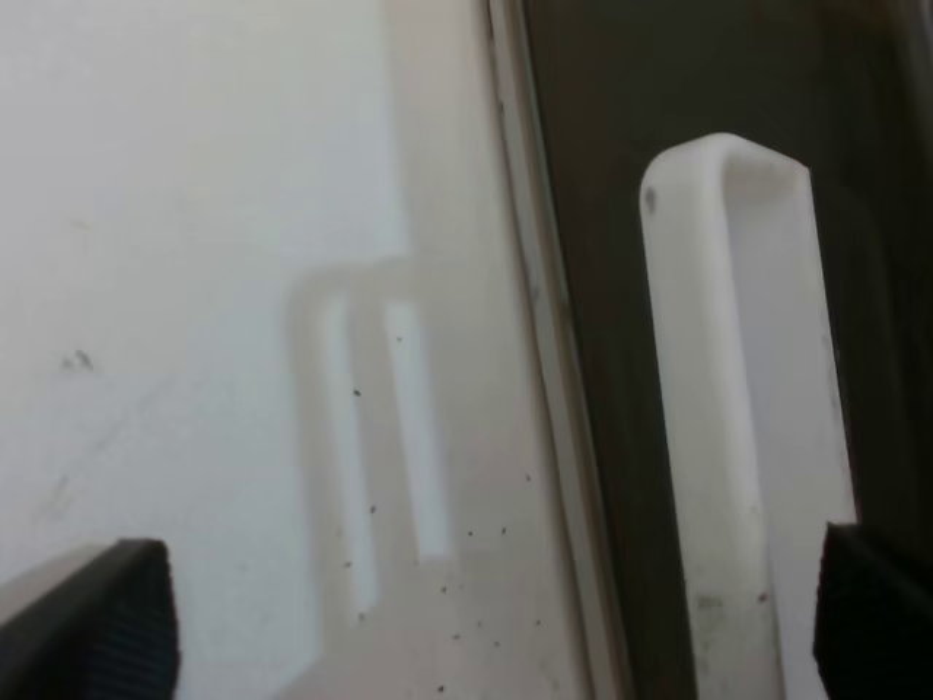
The straight-line distance between the gripper tips and the white handle at (735,379) is 4.3 centimeters.
